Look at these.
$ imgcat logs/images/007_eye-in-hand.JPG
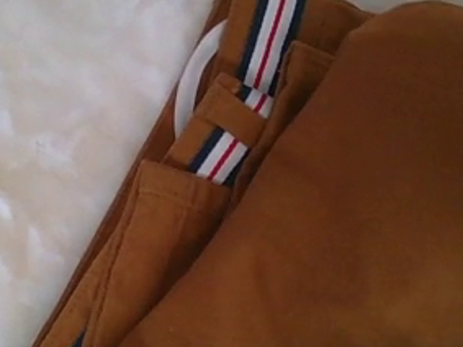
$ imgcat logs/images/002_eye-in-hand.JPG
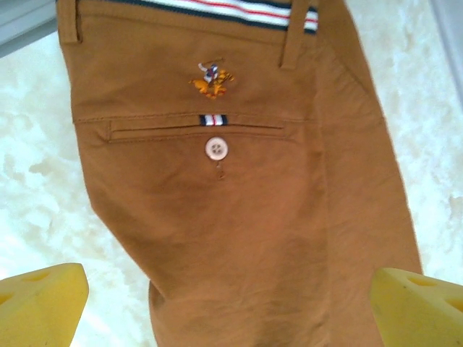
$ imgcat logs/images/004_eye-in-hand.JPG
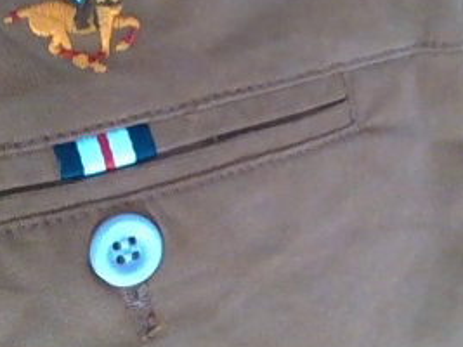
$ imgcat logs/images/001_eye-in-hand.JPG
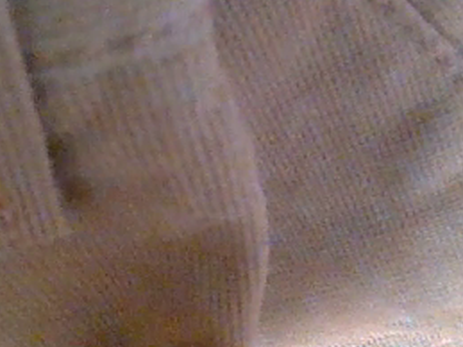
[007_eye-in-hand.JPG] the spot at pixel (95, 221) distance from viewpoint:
10 inches
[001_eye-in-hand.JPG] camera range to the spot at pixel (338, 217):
4 inches
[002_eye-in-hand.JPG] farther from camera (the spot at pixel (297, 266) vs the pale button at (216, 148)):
The spot at pixel (297, 266)
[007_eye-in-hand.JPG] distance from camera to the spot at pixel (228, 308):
9 inches
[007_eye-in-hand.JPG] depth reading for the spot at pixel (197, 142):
10 inches
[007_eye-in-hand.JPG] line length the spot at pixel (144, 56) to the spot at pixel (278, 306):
5 inches
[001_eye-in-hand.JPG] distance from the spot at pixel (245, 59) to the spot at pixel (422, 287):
2 inches
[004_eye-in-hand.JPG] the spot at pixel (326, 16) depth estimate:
7 inches
